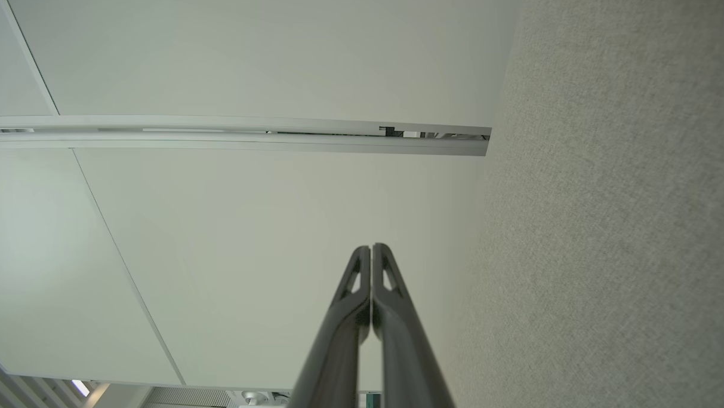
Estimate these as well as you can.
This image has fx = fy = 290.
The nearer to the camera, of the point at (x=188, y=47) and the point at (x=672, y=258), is the point at (x=672, y=258).
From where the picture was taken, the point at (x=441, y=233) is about 75 cm away.
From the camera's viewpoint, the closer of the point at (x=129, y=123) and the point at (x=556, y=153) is the point at (x=556, y=153).
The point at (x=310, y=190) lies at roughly 70 cm from the camera.
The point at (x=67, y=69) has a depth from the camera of 61 cm.
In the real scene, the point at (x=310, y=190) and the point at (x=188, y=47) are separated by 37 cm, point to point.
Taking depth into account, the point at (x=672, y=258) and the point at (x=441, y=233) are 63 cm apart.
